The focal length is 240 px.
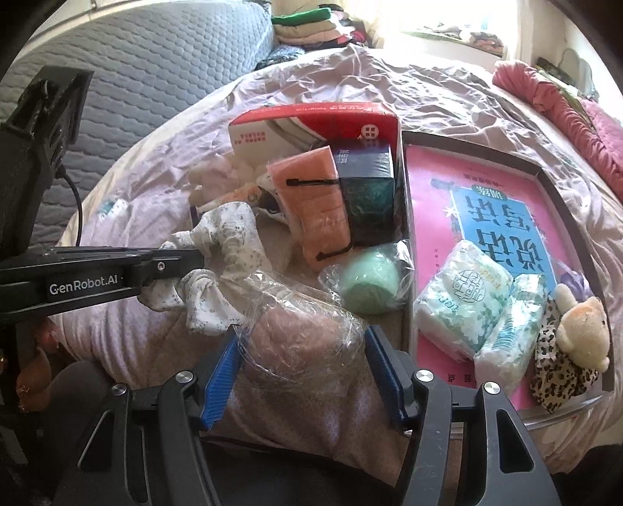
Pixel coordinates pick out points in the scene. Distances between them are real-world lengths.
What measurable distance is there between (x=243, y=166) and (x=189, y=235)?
0.115 meters

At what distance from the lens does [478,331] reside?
4.39 inches

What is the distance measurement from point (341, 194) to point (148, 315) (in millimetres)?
189

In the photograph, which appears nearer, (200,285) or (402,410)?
(402,410)

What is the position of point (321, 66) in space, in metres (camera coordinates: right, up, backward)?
(0.041, 0.553, -0.494)

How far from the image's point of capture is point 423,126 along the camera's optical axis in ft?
1.037

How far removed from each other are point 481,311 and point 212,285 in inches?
6.58

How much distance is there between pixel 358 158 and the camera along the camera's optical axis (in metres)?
0.173

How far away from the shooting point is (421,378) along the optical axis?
71 millimetres

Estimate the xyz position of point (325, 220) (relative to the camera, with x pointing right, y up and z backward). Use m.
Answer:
(0.013, 0.032, -0.167)

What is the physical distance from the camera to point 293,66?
1.737ft

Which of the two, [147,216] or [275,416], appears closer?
[275,416]

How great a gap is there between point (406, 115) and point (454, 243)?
316 millimetres

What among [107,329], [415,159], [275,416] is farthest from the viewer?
[415,159]

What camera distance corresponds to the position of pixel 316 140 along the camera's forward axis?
21.0 cm

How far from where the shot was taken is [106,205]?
30.3 centimetres

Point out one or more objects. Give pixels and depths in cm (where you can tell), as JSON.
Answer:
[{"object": "bagged green ball", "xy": [370, 280], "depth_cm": 14.0}, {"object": "plush toy", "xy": [580, 331]}, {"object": "clear plastic bag", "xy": [300, 311]}, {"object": "dark-rimmed tray", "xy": [542, 176]}]

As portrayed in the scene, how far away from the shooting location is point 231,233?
0.508 ft
